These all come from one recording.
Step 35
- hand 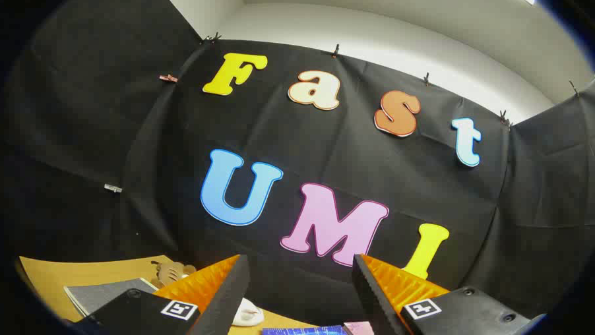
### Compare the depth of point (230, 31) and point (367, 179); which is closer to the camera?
point (367, 179)

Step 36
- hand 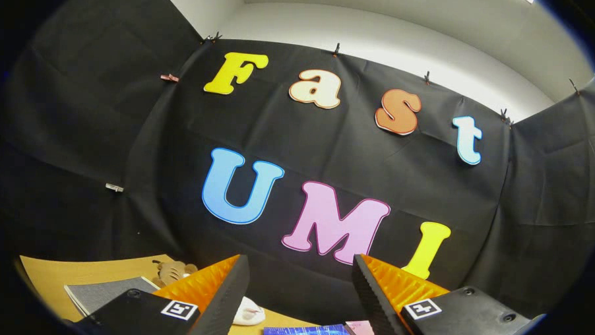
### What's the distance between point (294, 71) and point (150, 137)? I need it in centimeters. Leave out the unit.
86

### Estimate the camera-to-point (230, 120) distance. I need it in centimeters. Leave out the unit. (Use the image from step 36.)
96

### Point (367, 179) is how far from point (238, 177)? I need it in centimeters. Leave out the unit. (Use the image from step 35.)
52

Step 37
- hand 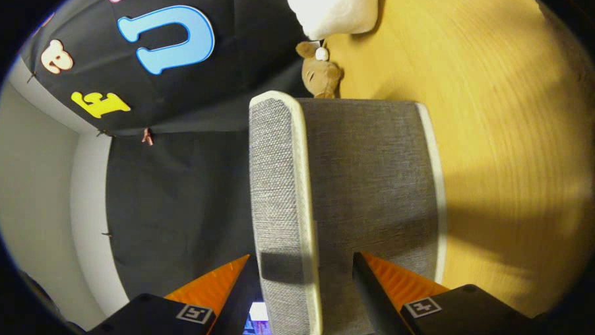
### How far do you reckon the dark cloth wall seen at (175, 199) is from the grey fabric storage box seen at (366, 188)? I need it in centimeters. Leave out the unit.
118

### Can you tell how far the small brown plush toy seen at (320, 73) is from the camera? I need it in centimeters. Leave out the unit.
44

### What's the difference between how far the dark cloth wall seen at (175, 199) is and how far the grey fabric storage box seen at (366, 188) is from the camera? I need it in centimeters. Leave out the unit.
90

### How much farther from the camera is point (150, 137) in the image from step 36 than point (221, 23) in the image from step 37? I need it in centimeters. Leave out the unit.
52

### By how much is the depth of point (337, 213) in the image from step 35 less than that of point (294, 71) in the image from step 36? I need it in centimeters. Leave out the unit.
20

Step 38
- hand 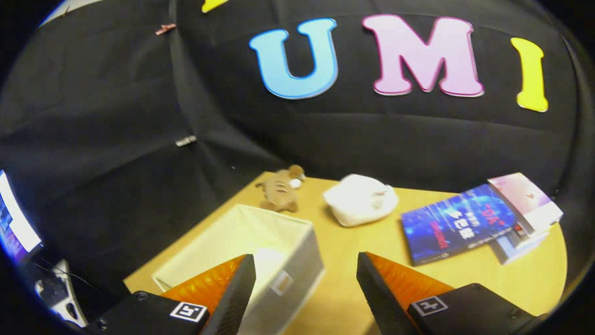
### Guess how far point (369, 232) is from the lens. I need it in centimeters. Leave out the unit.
51

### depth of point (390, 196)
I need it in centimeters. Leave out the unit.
50

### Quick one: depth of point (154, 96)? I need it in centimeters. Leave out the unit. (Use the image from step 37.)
78

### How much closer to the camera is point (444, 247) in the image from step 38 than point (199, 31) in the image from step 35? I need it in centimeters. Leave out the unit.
83

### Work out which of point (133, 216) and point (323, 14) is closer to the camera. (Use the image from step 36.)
point (133, 216)

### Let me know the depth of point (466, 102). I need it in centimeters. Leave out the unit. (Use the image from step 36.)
83

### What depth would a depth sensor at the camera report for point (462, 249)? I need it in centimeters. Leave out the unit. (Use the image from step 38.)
32

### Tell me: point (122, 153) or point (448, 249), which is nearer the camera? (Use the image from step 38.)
point (448, 249)

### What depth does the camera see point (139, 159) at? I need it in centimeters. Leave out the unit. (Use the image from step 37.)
112

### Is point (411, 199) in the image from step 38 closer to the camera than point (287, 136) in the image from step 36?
yes

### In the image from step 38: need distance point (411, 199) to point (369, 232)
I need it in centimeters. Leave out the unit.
19

